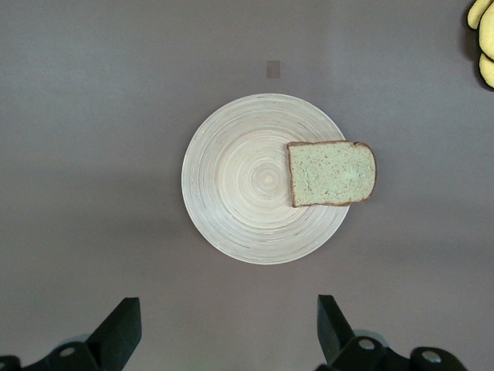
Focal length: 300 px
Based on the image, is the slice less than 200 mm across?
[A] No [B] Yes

[B] Yes

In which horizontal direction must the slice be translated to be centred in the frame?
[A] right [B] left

[B] left

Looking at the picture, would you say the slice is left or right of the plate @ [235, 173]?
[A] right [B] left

[A] right

